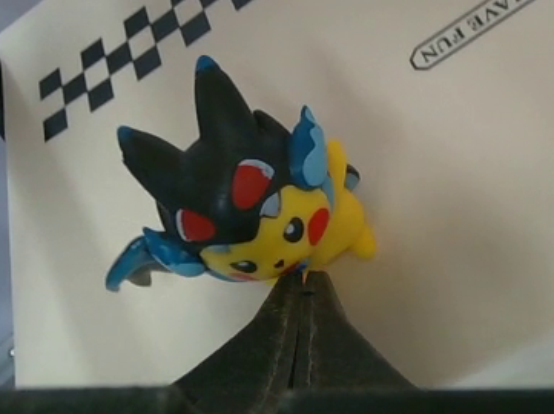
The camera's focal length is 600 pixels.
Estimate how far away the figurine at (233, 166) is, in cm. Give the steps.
Physical size ≈ 4.7 cm
Endpoints: (227, 75), (242, 282)
Size in pixels = √((242 − 227)² + (282 − 75)²) = 208 px
Distance from the camera = focal length × physical size ÷ size in pixels = 600 × 4.7 ÷ 208 = 13.6 cm
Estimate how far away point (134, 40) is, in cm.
24.5
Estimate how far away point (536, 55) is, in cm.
15.9
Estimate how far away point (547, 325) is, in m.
0.13
